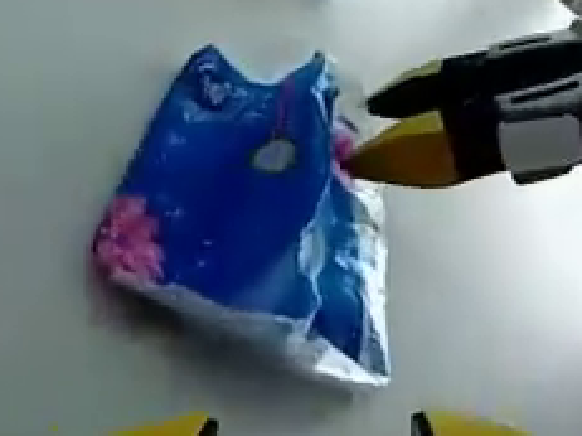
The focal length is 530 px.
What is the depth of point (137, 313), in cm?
15.1
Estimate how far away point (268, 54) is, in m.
0.275
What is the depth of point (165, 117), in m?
0.200
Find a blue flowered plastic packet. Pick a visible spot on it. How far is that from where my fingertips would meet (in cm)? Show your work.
Where the fingertips would meet: at (304, 389), depth ≈ 12.4 cm
Blue flowered plastic packet: at (235, 225), depth ≈ 18.0 cm
Ahead = object depth - fingertip depth = 18.0 - 12.4 = 5.6 cm
Right of the fingertips ≈ -2.5 cm
Down from the fingertips ≈ -3.6 cm
Distance = √(ahead² + right² + down²) = √(5.6² + (-2.5)² + (-3.6)²) = 7.1 cm
